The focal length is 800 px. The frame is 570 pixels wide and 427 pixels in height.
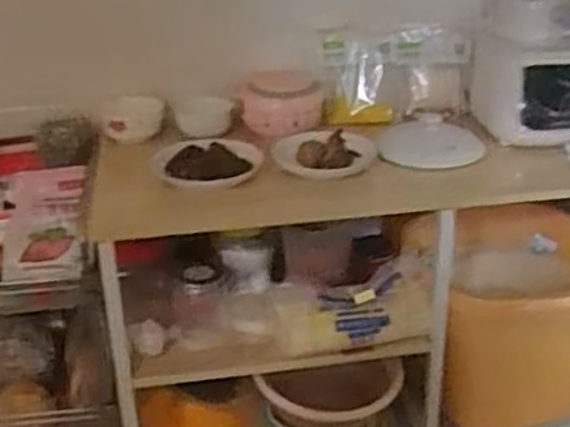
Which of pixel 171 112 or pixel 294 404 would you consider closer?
pixel 294 404

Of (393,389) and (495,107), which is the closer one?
(393,389)

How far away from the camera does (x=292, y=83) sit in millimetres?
1366

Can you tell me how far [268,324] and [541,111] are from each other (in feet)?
1.838

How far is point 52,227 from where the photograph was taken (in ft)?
4.444

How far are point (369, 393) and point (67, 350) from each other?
519 mm

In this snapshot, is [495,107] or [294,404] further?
[495,107]

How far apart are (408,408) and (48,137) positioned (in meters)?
0.770

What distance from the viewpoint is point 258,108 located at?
134.8 centimetres

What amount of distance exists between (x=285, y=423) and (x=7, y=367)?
0.514m

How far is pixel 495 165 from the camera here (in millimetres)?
1245

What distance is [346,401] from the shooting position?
126.1cm

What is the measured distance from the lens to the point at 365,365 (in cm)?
128.1

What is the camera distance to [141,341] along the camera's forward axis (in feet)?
4.118

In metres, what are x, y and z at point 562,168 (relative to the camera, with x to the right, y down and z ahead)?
(0.433, -0.070, 1.234)

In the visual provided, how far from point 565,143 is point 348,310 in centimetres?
44.5

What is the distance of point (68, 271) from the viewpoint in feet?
4.317

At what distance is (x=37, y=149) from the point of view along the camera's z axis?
1.419 m

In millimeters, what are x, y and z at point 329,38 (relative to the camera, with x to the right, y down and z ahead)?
(79, -313, 1424)

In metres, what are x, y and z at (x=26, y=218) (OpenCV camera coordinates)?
(-0.443, 0.008, 1.381)

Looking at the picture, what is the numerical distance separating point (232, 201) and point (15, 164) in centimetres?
45.6
